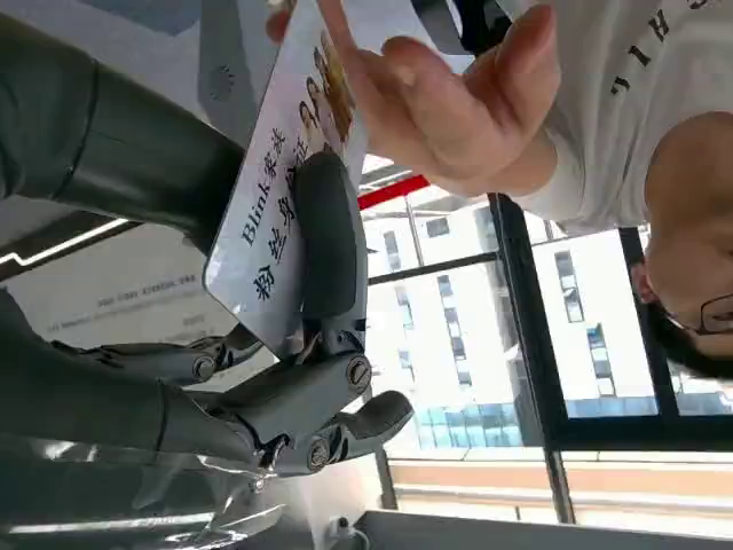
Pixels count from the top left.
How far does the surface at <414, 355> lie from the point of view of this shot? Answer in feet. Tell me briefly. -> The surface at <414, 355> sits about 13.1 feet away.
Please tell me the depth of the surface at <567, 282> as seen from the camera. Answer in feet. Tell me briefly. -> The camera is 10.9 feet from the surface at <567, 282>.
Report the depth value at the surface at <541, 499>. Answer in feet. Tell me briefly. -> Estimated at 12.0 feet.
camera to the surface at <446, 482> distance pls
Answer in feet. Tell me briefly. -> That's 13.1 feet.
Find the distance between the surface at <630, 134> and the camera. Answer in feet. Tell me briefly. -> 2.3 feet.
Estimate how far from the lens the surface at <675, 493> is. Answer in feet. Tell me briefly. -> The depth is 11.0 feet.
